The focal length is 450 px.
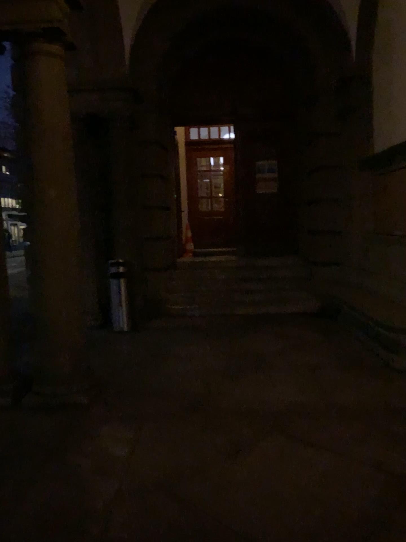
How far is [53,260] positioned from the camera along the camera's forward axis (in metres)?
3.76

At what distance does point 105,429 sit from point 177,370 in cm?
134

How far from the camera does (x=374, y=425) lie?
320cm

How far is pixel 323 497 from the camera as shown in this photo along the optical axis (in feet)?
7.89

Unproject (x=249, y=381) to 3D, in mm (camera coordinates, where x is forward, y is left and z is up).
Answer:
(4168, -437, -1069)

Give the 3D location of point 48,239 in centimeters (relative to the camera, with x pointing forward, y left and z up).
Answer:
(375, 127, 21)

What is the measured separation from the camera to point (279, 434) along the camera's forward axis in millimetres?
3135

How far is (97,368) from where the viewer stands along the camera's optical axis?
469cm

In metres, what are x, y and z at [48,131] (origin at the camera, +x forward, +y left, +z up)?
(3.68, 1.25, 1.09)

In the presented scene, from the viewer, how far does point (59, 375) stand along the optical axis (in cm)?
390

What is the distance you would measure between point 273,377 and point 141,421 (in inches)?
54.8

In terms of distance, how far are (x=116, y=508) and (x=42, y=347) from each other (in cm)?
186

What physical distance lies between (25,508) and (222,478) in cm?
108

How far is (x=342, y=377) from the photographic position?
4.14m

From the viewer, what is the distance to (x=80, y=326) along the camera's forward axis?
403cm

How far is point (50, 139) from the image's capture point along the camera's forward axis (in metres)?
3.69

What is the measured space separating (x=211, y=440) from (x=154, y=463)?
1.50ft
